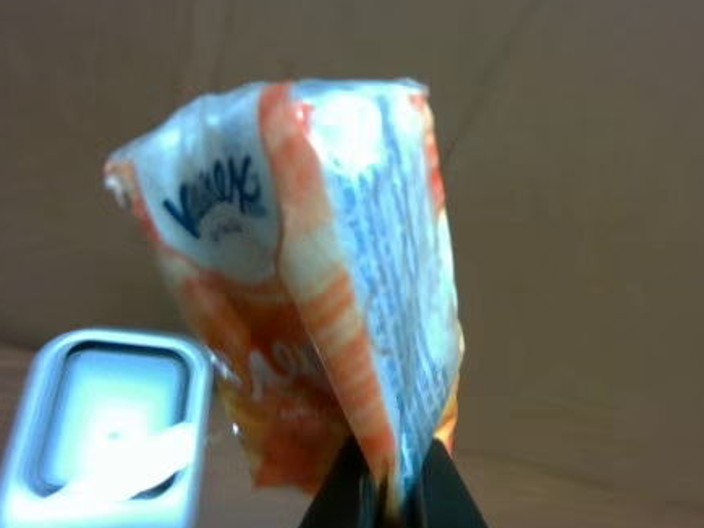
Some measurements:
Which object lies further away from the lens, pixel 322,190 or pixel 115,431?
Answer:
pixel 115,431
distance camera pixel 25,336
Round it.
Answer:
roughly 41 cm
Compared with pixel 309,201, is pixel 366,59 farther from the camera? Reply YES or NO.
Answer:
YES
